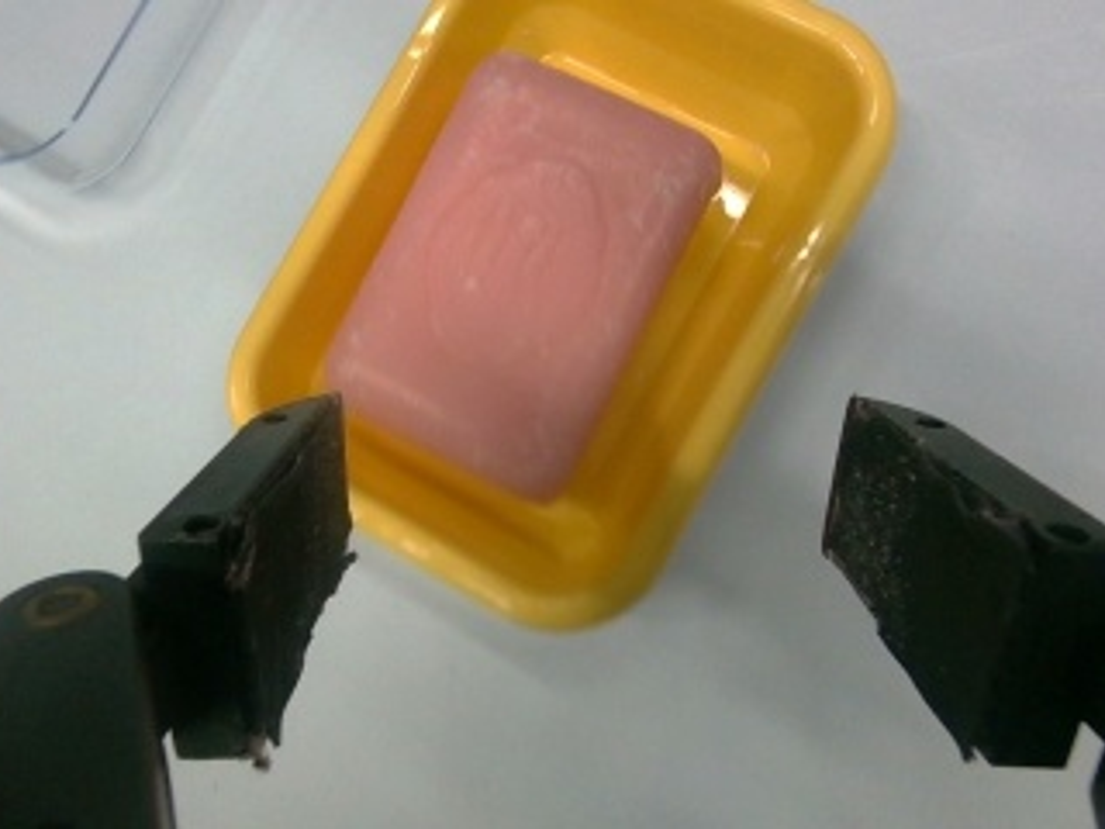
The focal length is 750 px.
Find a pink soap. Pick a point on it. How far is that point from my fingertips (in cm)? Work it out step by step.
Where the fingertips would meet: pixel (572, 457), depth ≈ 11.2 cm
Pink soap: pixel (568, 181), depth ≈ 13.7 cm
Forward = object depth - fingertip depth = 13.7 - 11.2 = 2.5 cm
Right of the fingertips ≈ 0.1 cm
Down from the fingertips ≈ -4.9 cm
Straight-line distance = √(forward² + right² + down²) = √(2.5² + 0.1² + (-4.9)²) = 5.5 cm
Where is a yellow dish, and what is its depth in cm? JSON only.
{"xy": [754, 70], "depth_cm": 15.2}
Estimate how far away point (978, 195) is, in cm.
16.9
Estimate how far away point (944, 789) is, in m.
0.162
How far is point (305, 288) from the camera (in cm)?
15.1
